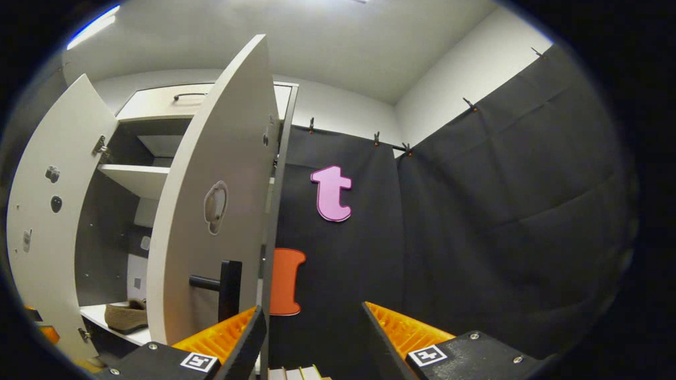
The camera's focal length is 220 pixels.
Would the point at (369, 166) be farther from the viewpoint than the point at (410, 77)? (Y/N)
N.
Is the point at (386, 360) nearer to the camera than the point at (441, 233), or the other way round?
The point at (386, 360).
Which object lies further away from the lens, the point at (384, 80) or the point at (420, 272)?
The point at (384, 80).
